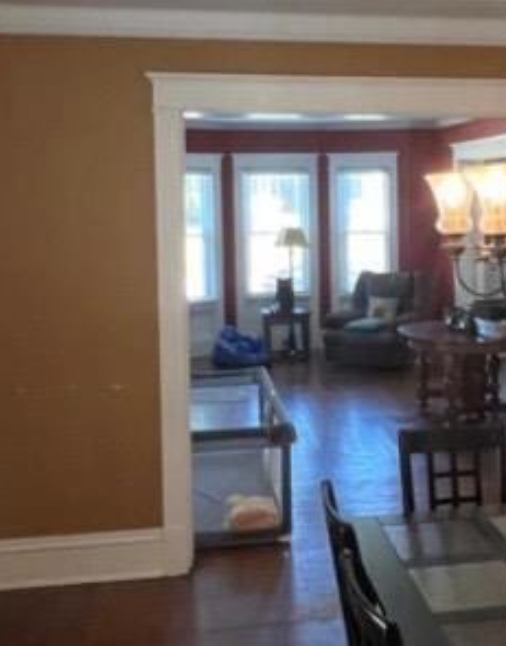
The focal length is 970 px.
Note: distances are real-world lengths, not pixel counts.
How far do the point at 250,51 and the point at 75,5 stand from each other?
837 mm

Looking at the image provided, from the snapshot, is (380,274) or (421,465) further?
(380,274)

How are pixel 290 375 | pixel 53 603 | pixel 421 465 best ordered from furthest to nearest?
pixel 290 375 > pixel 421 465 > pixel 53 603

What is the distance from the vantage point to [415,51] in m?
4.89

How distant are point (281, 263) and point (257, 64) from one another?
6.59 m

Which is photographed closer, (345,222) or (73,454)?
(73,454)

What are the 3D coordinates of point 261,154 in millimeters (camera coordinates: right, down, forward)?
(125, -1935, 11146)

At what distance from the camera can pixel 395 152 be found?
1114 centimetres

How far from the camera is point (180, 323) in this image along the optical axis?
493 cm

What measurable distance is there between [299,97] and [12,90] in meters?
1.35

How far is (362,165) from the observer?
11201 millimetres

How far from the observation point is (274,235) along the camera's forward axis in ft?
37.2

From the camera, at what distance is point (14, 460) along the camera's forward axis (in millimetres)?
4920

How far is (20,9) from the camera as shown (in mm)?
4670

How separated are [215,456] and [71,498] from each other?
202 centimetres

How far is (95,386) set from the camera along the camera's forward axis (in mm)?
4926

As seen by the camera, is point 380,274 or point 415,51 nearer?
point 415,51

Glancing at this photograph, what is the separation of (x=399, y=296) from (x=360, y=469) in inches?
162

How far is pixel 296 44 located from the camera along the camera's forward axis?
4834 mm

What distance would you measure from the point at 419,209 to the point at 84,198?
693 cm

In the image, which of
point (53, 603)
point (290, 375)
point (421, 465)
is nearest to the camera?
point (53, 603)

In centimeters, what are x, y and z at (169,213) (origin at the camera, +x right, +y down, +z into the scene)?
(-39, -54, 485)

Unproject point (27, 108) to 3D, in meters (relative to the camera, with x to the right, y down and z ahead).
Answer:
(-1.04, -1.02, 4.76)
